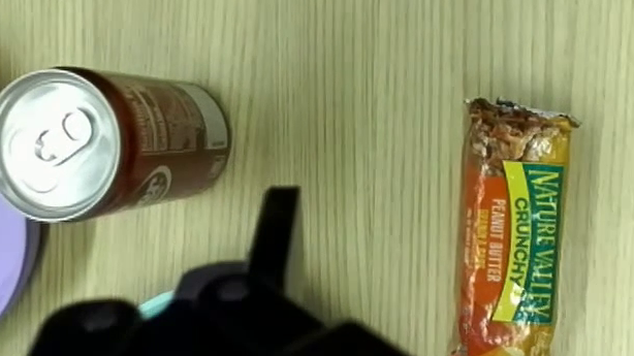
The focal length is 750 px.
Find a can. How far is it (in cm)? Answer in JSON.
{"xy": [106, 142], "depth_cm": 26.4}
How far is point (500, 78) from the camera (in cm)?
33.7
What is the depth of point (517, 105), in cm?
33.5
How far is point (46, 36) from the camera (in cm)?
38.2
